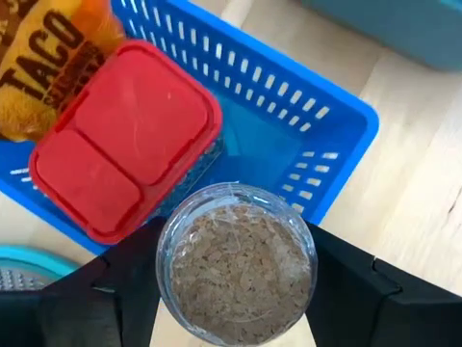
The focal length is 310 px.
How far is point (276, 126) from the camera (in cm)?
17.9
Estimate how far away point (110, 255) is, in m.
0.075
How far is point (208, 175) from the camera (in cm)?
18.4
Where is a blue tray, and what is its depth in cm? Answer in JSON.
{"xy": [309, 125], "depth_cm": 16.3}
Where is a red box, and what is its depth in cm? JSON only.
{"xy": [127, 140], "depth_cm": 10.3}
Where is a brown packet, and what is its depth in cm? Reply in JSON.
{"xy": [3, 58], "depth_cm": 9.8}
